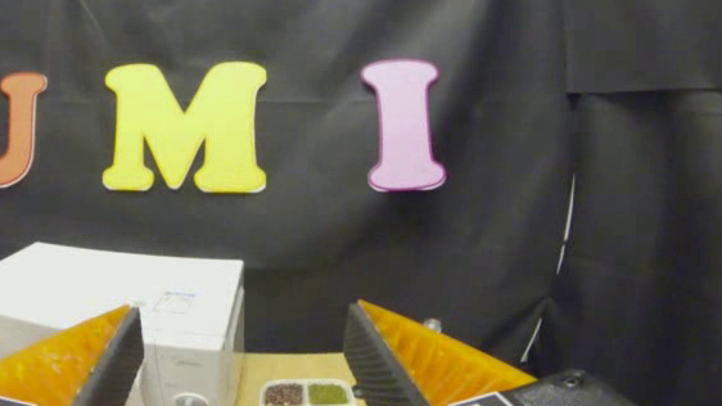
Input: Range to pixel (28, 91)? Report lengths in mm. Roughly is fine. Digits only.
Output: 659
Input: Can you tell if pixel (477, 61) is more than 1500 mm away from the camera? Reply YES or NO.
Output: NO.
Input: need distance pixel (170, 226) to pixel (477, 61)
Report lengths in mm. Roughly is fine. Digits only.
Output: 787
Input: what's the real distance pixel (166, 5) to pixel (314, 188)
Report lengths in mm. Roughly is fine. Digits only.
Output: 551
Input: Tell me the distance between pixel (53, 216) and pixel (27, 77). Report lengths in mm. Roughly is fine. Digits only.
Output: 378
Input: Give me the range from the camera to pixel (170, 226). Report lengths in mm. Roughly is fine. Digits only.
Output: 801
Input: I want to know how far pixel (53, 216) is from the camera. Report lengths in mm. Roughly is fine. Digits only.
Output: 735
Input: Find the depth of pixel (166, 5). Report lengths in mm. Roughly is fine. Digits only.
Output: 710
